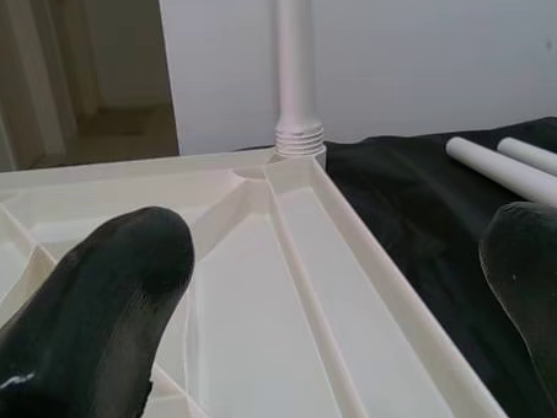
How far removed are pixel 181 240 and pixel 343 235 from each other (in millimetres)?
281

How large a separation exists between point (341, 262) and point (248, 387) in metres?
0.12

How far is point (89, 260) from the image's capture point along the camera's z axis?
7.3 centimetres

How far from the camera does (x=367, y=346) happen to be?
26.3 cm

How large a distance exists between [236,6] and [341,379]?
0.52 m

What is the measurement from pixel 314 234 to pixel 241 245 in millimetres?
58

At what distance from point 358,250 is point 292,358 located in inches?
3.85

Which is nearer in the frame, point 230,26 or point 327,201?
point 327,201

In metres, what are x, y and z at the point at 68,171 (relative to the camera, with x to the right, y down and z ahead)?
(-0.187, -0.033, 0.449)

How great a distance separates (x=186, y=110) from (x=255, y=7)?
0.522ft

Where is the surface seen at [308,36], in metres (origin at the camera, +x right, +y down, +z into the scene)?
(0.028, -0.161, 0.461)

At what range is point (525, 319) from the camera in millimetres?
88

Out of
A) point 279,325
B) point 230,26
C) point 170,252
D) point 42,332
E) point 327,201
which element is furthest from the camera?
point 230,26

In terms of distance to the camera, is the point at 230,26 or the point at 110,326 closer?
the point at 110,326

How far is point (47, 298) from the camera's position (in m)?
0.07

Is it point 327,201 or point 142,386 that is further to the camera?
point 327,201

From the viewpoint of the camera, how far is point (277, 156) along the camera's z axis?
0.49 metres

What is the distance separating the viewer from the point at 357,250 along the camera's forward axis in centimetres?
34.0

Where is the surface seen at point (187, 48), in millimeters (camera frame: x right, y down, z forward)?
(-115, -204, 636)

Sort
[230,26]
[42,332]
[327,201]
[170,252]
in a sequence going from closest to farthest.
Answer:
1. [42,332]
2. [170,252]
3. [327,201]
4. [230,26]

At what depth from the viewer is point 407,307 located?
0.27 m

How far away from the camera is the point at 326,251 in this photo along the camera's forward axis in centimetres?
35.8

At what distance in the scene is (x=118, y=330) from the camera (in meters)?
0.07
